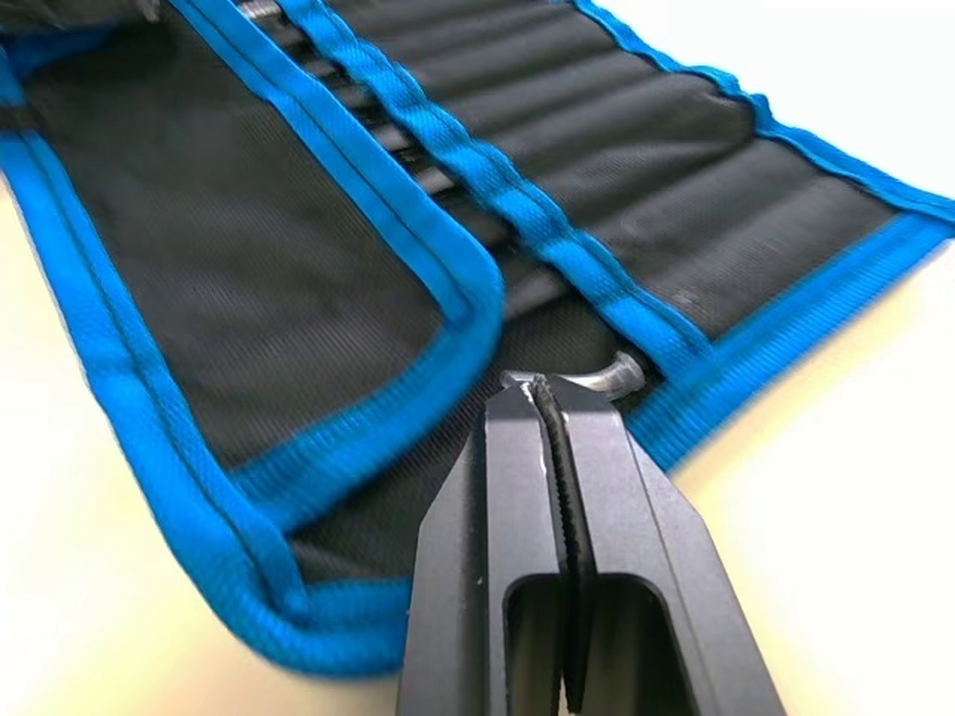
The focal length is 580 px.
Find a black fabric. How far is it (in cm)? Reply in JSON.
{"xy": [279, 306], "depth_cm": 11.6}
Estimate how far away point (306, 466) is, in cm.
9.4
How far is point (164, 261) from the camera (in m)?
0.12
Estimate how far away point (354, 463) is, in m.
0.10
